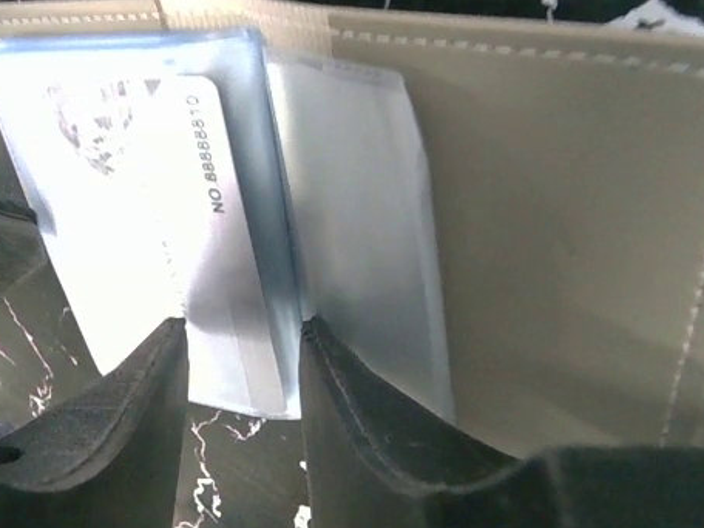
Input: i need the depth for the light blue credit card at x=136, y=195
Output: Approx. 13.6 cm.
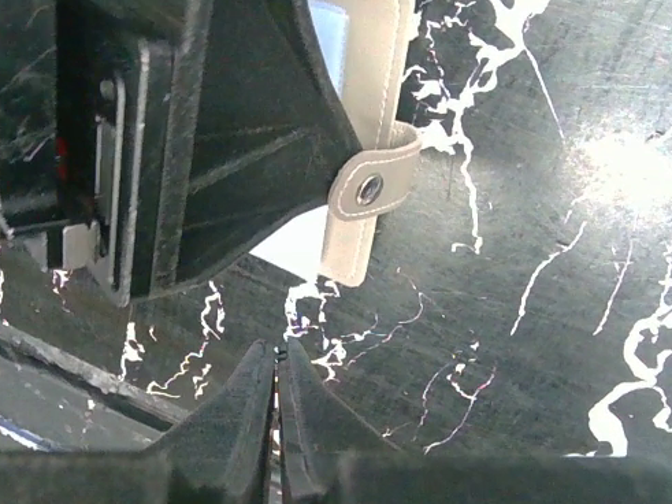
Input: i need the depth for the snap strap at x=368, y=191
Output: Approx. 17.3 cm.
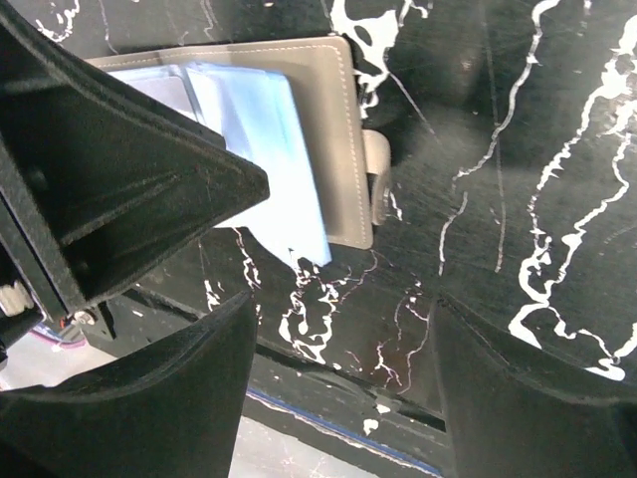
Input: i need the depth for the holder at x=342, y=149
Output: Approx. 20.1 cm.
